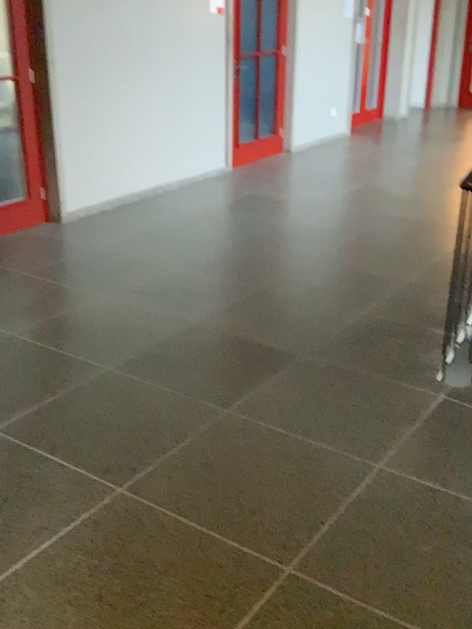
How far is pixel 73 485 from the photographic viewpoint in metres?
2.70

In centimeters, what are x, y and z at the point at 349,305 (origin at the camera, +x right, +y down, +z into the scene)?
(64, -5, 430)

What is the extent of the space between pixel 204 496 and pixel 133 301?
186 centimetres

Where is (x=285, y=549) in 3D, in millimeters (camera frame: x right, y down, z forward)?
(157, 743, 2410)

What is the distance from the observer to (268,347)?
3.78m

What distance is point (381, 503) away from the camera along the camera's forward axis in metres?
2.64

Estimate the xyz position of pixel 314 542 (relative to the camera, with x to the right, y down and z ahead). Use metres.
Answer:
(0.25, 0.73, 2.44)

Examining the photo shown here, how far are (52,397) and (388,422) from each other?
4.74ft

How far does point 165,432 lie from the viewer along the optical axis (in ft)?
10.0

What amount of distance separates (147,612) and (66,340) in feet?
6.29

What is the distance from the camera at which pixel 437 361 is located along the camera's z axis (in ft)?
12.0

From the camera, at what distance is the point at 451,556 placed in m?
2.40

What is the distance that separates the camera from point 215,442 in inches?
118

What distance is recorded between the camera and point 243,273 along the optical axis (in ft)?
15.7

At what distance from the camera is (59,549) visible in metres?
2.38
